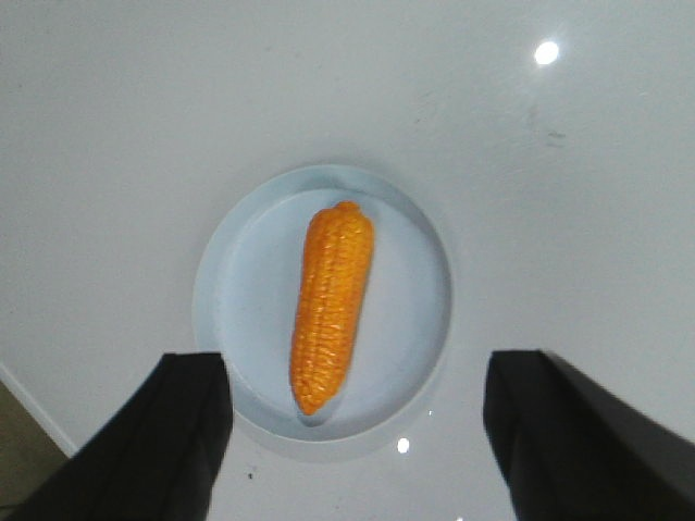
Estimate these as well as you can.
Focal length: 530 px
Does the surface at (402,301) sit beyond the 0.9 m mark from the camera?
Options: Yes | No
No
Range to the surface at (340,416)?
Options: 0.255 m | 0.365 m
0.365 m
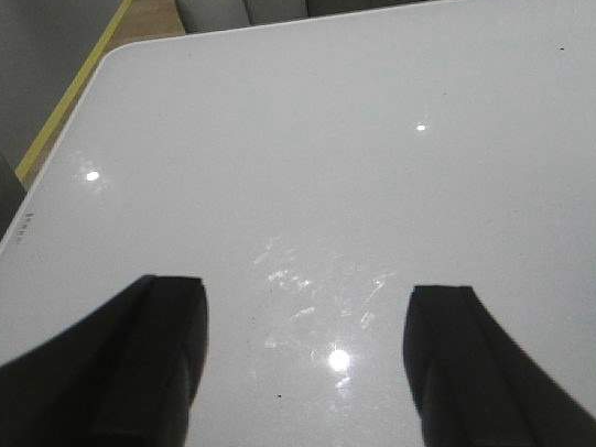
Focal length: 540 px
Does the surface at (205,44) sit beyond the 1.9 m mark from the camera?
Options: Yes | No
No
Range to the surface at (409,350)?
Options: 0.012 m | 0.108 m | 0.051 m | 0.025 m
0.108 m
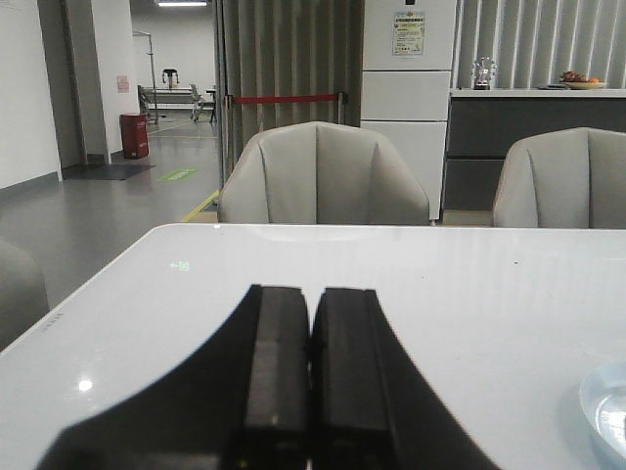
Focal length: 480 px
Does the surface at (423,316) sit beyond the 1.4 m mark from the camera?
Options: Yes | No
No
Range to the surface at (34,302)?
Options: 1.163 m | 0.744 m
0.744 m
